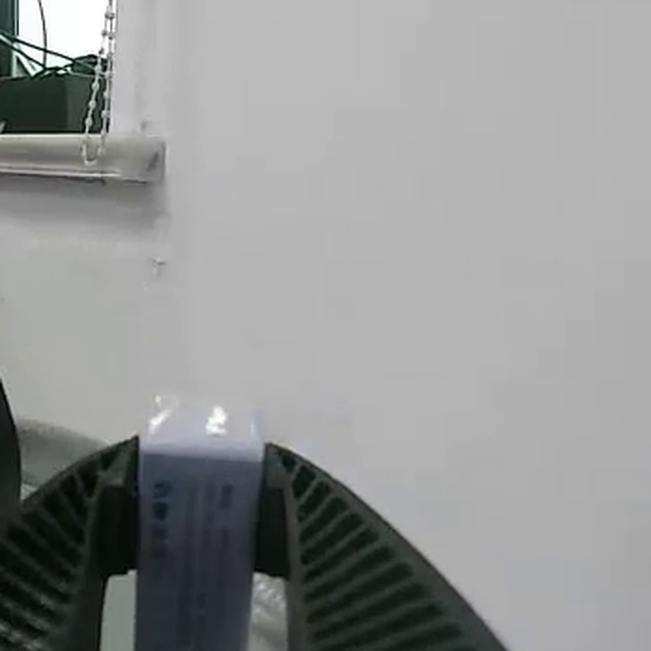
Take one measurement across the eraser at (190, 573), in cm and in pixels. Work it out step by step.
Actual size ≈ 1.7 cm
Edge pixels: (137, 572), (253, 575)
Size in pixels = √((253 - 137)² + (575 - 572)²) = 116 px
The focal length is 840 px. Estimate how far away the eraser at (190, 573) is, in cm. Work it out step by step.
Depth = focal length × actual size / size in pixels = 840 × 1.7 / 116 = 12.3 cm
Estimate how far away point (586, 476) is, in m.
0.416
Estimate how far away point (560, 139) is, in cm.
41.7
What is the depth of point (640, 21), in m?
0.391
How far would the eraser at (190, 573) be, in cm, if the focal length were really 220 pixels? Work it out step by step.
Depth = focal length × actual size / size in pixels = 220 × 1.7 / 116 = 3.2 cm
